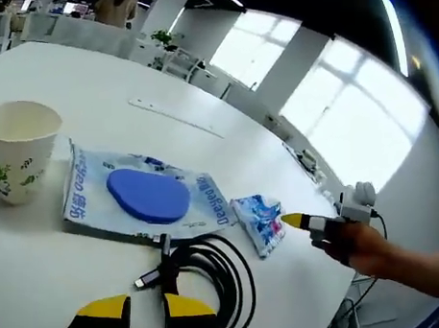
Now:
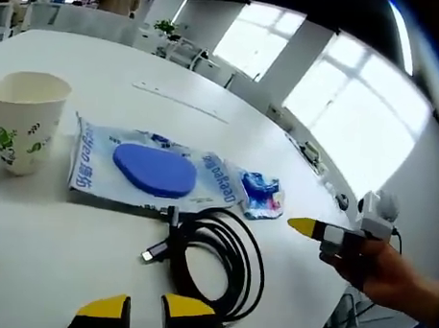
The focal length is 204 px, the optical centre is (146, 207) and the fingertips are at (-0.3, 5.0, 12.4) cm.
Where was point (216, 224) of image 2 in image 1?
[208, 249]
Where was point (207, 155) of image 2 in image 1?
[201, 177]
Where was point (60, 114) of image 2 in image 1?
[51, 148]
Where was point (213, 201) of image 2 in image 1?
[206, 225]
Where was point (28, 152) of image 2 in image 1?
[22, 184]
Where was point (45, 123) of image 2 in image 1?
[37, 157]
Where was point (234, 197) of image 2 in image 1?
[227, 219]
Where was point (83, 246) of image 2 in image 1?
[77, 274]
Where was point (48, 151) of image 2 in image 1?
[42, 181]
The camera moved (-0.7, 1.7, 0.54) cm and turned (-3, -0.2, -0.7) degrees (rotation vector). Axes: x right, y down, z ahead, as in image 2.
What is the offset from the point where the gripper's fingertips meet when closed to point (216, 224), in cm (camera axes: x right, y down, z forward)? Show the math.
In image 1: (208, 249)
Lens distortion: small
Without the rotation = (208, 249) rotated by (3, 0.2, 0.7) degrees = (208, 239)
Shift in y = 239 - 224 = 15 px
Pixels from centre = 239 - 207 = 32 px
Depth = (focal length * move down - pixels from centre * move ahead) / shift = (204 * 1.7 - 32 * 0.54) / 15 = (346.8 - 17.28) / 15 = 329.52 / 15 = 22.0 cm
Right of the camera ~ 8.0 cm
Down from the camera ~ 2.0 cm
From the fingertips = (right, down, depth) - fingertips = (8.0, 2.0, 22.0) - (-0.3, 5.0, 12.4) = (8.3, -3.0, 9.6) cm
Is that point where the fingertips would close? no
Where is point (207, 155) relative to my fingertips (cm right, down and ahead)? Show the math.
In image 1: (201, 177)
Lens distortion: too large to triangulate
Estimated depth ~ 28.9 cm
Right of the camera ~ 9.1 cm
Down from the camera ~ -7.7 cm
From the fingertips = (right, down, depth) - fingertips = (9.1, -7.7, 28.9) - (-0.3, 5.0, 12.4) = (9.4, -12.7, 16.5) cm
Is that point where the fingertips would close? no
